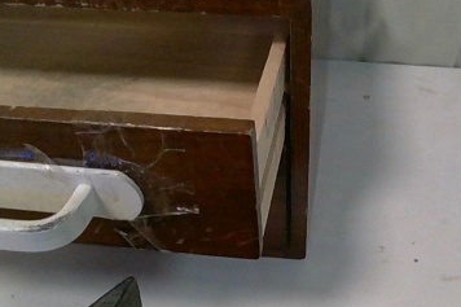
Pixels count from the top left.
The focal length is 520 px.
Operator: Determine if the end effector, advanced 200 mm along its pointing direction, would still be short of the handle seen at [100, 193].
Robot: no
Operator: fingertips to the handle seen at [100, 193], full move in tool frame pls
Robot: left 98 mm, then down 52 mm, then forward 118 mm
